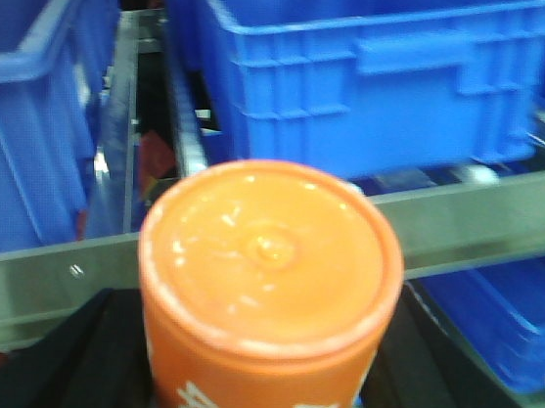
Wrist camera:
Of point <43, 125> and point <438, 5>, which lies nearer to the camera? Point <43, 125>.
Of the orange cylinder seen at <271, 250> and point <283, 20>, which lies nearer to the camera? The orange cylinder seen at <271, 250>.
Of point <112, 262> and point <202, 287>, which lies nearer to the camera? Point <202, 287>.
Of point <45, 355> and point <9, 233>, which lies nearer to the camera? Point <45, 355>.
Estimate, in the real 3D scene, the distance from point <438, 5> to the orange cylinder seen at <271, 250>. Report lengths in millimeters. 633 mm.
